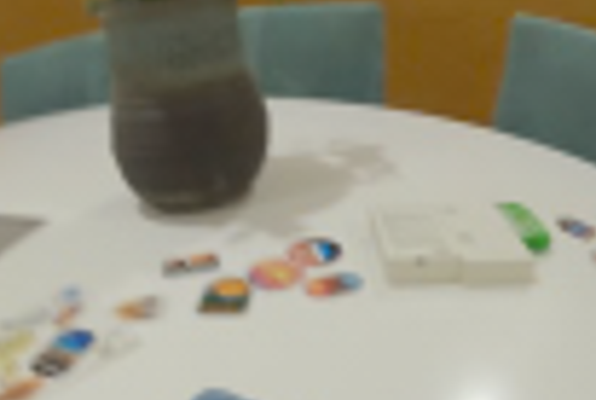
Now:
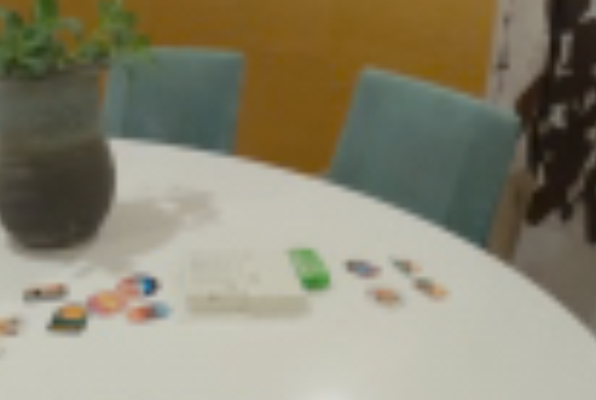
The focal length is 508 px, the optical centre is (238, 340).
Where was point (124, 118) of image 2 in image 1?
[259, 81]
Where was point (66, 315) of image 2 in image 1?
[221, 292]
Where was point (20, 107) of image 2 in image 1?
[141, 33]
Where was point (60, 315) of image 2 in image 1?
[213, 292]
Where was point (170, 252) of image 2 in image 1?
[347, 210]
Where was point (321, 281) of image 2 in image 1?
[541, 242]
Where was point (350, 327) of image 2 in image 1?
[587, 301]
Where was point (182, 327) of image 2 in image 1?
[380, 302]
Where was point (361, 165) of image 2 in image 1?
[527, 119]
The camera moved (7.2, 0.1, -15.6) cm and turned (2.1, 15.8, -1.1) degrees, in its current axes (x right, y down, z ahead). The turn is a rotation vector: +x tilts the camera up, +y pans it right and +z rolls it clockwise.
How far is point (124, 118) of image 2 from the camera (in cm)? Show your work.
In image 1: (259, 81)
Lens distortion: too large to triangulate
Depth ≈ 157.3 cm
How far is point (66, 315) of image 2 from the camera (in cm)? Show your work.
In image 1: (221, 292)
Lens distortion: too large to triangulate
Depth ≈ 61.6 cm
